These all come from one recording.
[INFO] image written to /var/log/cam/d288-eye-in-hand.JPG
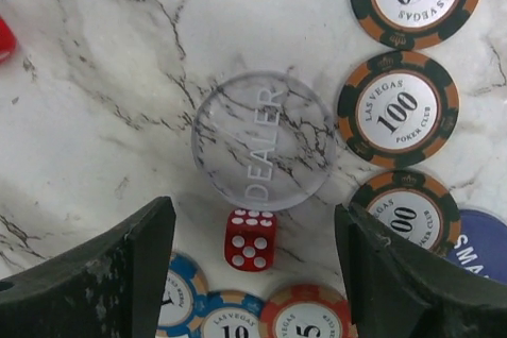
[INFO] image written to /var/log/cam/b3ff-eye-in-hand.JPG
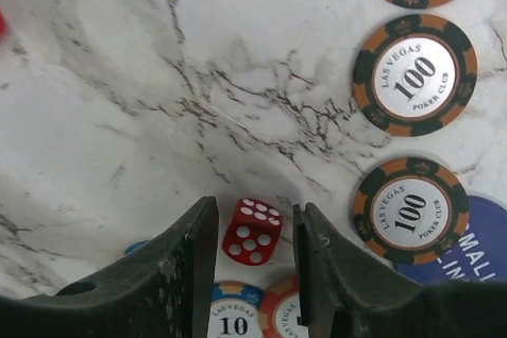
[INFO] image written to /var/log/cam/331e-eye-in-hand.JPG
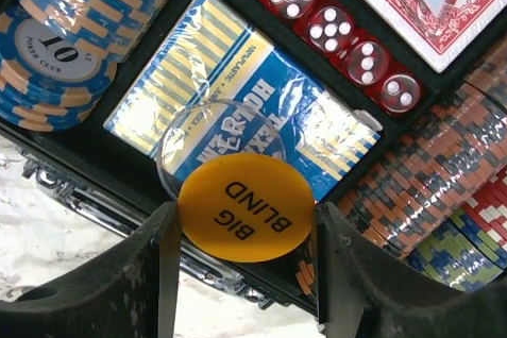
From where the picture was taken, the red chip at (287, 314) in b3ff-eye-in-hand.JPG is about 7 inches away.
